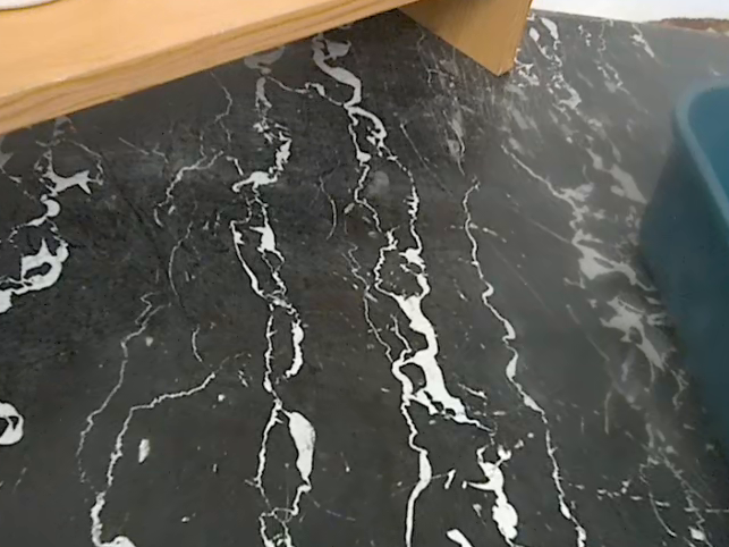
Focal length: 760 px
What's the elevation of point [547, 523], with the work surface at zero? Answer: roughly 0.0 centimeters
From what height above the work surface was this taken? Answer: roughly 21.7 centimeters
